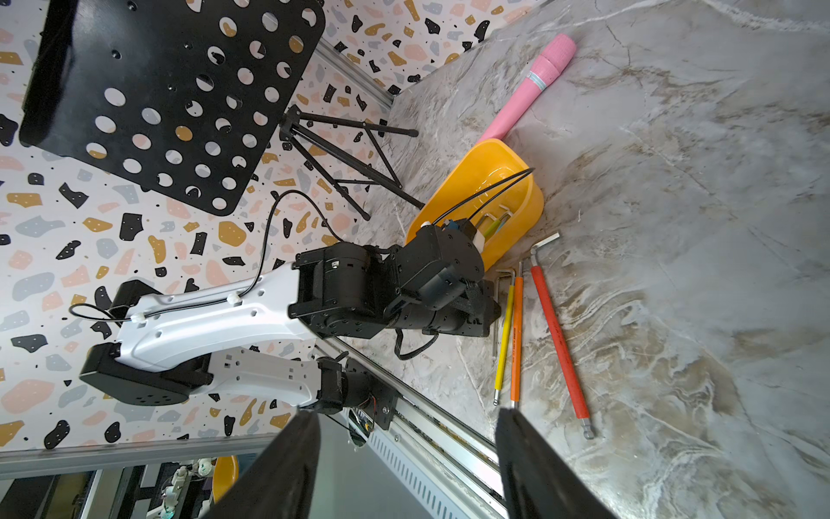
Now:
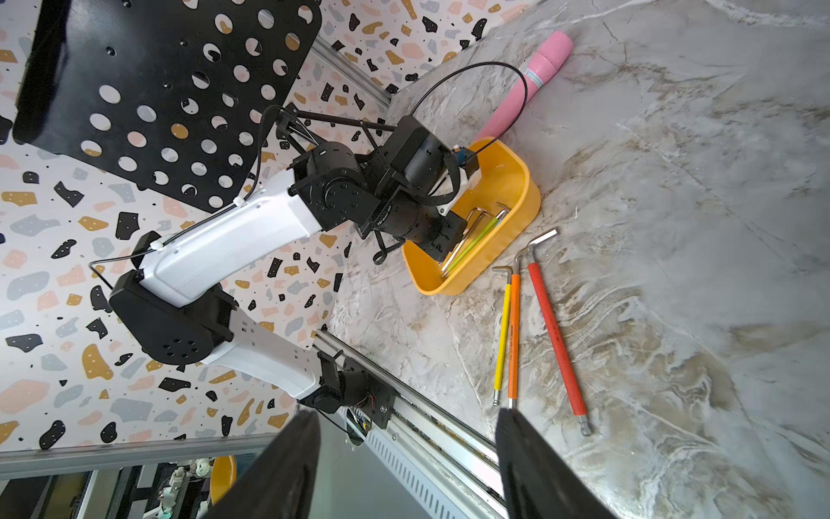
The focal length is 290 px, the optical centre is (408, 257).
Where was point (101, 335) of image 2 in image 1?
[105, 335]
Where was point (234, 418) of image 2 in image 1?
[236, 418]
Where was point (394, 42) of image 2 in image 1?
[397, 43]
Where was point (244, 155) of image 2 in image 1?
[247, 157]
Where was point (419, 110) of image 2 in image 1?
[421, 112]
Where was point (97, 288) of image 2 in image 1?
[102, 289]
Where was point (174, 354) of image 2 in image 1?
moved
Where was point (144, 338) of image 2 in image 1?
moved
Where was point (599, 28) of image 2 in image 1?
[602, 31]
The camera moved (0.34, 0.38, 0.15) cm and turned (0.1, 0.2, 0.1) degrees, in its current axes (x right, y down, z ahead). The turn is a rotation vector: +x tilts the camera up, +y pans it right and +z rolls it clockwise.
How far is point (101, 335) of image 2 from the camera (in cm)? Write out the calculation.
Same point in image 1: (105, 335)
Lens distortion: small
With the camera's turn undone = (105, 335) rotated by (-0.1, -0.2, -0.1) degrees = (103, 336)
Disparity in x = 103 - 101 = 2 px, too small to triangulate
Depth ≈ 59.3 cm
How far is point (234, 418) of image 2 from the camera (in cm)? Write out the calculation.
Same point in image 1: (236, 418)
Lens distortion: small, but non-square pixels can throw off triangulation
Depth ≈ 74.7 cm
